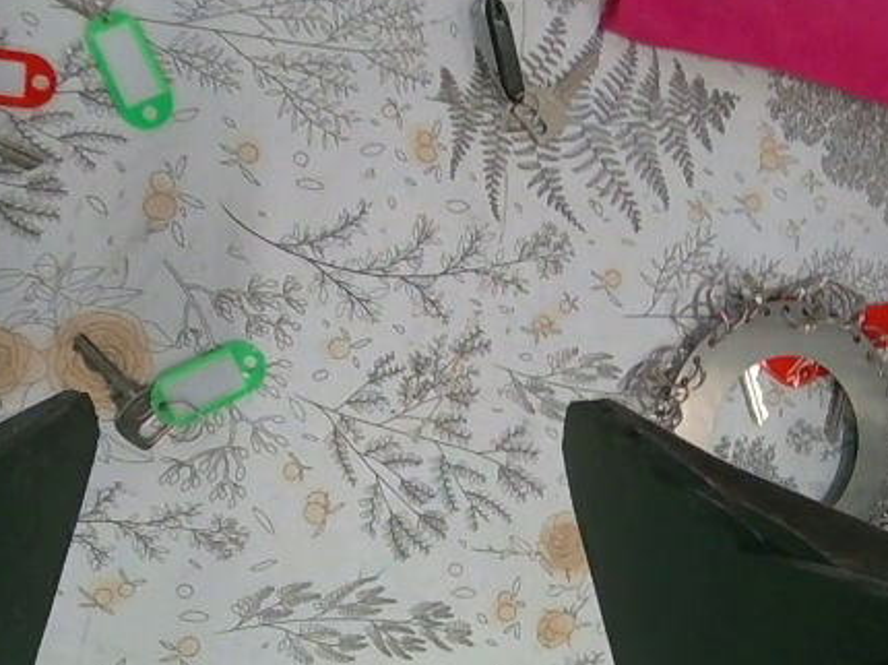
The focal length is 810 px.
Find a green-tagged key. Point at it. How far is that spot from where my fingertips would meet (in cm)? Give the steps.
Where the fingertips would meet: pixel (325, 412), depth: about 14.9 cm
Green-tagged key: pixel (205, 385), depth: about 32.5 cm
Forward = object depth - fingertip depth = 32.5 - 14.9 = 17.6 cm
Right of the fingertips: about -5.3 cm
Down from the fingertips: about 1.1 cm
Total distance = sqrt(forward^2 + right^2 + down^2) = sqrt(17.6^2 + (-5.3)^2 + 1.1^2) = 18.4 cm
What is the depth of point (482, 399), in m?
0.357
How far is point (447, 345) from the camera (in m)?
0.353
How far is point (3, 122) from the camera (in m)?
0.309
